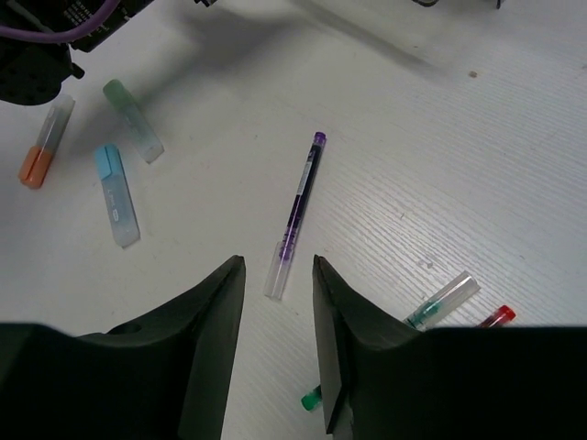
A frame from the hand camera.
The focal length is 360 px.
Any idea how far the purple pen at (300, 196) is from the green pen at (442, 301)? Answer in centimeters. Answer in JSON.
=> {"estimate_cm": 13.0}
Work out how far the green pen at (442, 301) is from the camera's viewpoint. Answer in centimeters. Answer in JSON.
=> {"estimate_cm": 23.7}
Based on this photo, what's the distance between the spot at (401, 35) and the spot at (235, 308)? Answer in centimeters. Answer in JSON.
=> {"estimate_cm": 29.5}
Does the spot at (235, 308) appear closer to the camera than the purple pen at (300, 196) in this picture? Answer in JSON.
=> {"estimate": true}
How far do you reckon the spot at (456, 210) is from the spot at (365, 156)? Answer in centimeters. Answer in JSON.
=> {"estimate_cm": 8.2}
distance camera the spot at (539, 42)
Answer in centimeters. Answer in JSON.
=> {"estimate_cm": 27.3}
Quick one: depth of the spot at (456, 210)? Answer in centimeters. Answer in JSON.
=> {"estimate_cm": 25.6}
Depth estimate for the spot at (401, 35), please. Answer in centimeters. Answer in JSON.
=> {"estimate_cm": 31.5}
